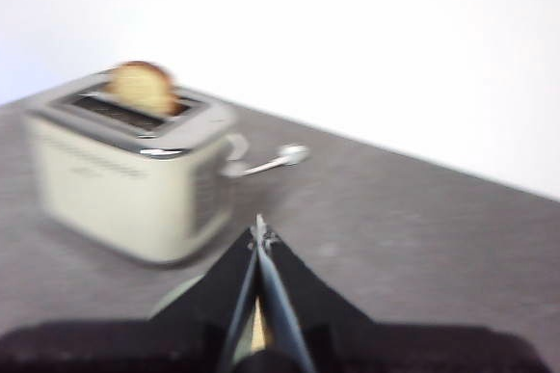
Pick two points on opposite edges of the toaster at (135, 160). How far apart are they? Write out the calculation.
True size ≈ 28.4 cm
Opposite edges: (28, 111), (232, 205)
Size in pixels = sqrt((232 - 28)^2 + (205 - 111)^2) = 225 px
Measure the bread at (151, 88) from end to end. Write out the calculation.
True size ≈ 8.6 cm
Opposite edges: (112, 75), (177, 97)
Size in pixels = sqrt((177 - 112)^2 + (97 - 75)^2) = 69 px
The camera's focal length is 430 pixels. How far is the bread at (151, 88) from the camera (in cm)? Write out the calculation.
Distance = focal length * true size / size in pixels = 430 * 8.6 / 69 = 53.6 cm
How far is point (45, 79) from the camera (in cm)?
122.5
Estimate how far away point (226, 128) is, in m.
0.517
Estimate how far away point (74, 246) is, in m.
0.584
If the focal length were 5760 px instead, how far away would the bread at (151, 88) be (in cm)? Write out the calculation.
Distance = focal length * true size / size in pixels = 5760 * 8.6 / 69 = 717.9 cm
